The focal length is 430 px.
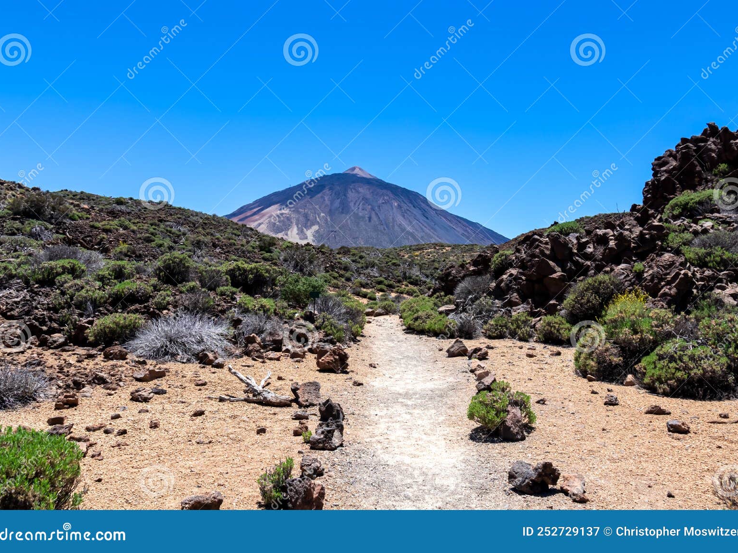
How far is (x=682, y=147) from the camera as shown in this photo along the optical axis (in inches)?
661

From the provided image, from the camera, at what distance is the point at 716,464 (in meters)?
4.15

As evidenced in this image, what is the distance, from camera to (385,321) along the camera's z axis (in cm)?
1903

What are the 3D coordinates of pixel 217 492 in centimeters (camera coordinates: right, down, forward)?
(-126, 180, 357)

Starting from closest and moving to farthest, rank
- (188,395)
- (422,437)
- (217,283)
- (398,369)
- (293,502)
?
(293,502)
(422,437)
(188,395)
(398,369)
(217,283)

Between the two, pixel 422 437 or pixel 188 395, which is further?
pixel 188 395

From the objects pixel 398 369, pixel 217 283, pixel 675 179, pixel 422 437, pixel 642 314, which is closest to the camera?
pixel 422 437

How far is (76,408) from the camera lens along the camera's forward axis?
5.70 meters

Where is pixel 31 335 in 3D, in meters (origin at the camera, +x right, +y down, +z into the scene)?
(-6.63, 1.16, 8.46)

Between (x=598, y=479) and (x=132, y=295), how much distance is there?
10229mm

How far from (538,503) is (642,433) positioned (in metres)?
2.37

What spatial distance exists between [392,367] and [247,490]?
6.50 metres

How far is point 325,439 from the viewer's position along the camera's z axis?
500 cm

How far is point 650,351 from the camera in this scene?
7.64 meters

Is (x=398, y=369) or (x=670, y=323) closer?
(x=670, y=323)

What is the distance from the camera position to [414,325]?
50.6 ft

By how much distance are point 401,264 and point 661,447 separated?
33.8 m

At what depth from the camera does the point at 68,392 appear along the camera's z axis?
6130mm

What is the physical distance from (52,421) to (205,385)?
2.26 metres

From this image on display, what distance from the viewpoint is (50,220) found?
22077mm

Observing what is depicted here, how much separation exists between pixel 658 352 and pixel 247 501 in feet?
22.4

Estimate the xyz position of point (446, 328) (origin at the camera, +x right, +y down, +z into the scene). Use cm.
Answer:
(257, 170, 1406)
